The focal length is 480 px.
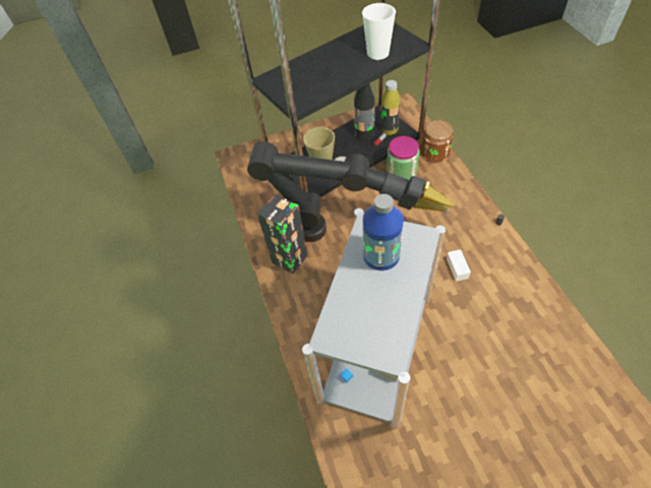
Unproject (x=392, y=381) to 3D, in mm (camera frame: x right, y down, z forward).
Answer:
(144, 297, 1025)

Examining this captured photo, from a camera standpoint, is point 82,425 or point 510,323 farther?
point 82,425

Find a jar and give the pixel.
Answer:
[436, 141]

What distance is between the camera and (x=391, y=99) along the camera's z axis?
4.477 ft

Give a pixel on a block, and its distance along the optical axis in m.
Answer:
[458,265], 1.162 m

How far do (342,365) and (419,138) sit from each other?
763mm

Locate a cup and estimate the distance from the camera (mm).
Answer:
(378, 29), 1123 mm

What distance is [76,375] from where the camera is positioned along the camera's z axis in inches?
69.35

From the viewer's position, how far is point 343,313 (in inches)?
32.54

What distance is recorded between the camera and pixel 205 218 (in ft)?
7.073

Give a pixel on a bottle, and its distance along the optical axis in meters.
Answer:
[381, 234], 0.782 meters

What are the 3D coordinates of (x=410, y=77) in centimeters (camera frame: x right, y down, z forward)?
(47.1, -92.2, 263.5)

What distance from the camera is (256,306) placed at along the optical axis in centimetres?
187.5

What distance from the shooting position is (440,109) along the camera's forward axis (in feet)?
8.092

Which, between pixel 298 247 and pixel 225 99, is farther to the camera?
pixel 225 99

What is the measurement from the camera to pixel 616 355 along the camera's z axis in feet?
5.450

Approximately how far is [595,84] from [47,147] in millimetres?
2905

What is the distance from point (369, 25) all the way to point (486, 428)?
3.059 ft

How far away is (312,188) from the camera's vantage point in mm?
1361

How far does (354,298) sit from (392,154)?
0.589m

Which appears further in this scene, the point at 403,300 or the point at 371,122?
the point at 371,122
